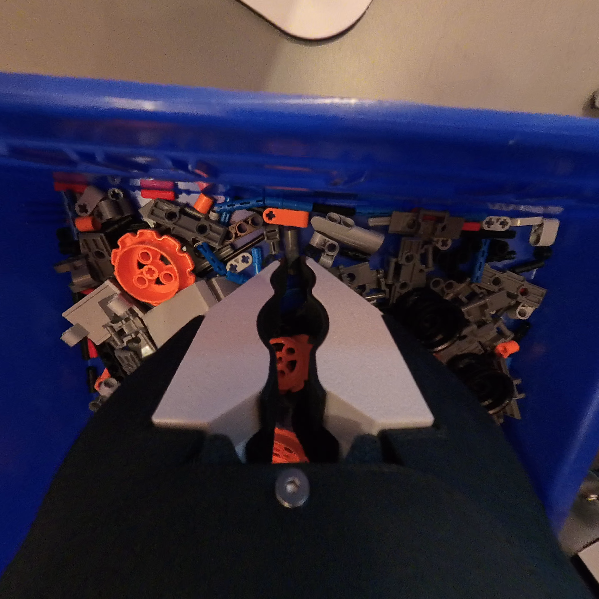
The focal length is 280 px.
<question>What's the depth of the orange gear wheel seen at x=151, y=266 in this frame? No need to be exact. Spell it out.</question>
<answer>thirteen centimetres</answer>
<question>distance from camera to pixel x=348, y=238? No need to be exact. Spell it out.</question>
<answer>fourteen centimetres</answer>
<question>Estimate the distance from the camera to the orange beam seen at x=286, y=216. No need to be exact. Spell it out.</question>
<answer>fourteen centimetres</answer>
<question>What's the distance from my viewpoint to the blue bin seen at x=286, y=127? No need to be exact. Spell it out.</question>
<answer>five centimetres</answer>
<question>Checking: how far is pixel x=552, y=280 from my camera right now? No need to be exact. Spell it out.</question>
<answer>sixteen centimetres</answer>
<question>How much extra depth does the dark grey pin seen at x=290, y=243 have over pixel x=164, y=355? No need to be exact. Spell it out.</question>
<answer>seven centimetres</answer>
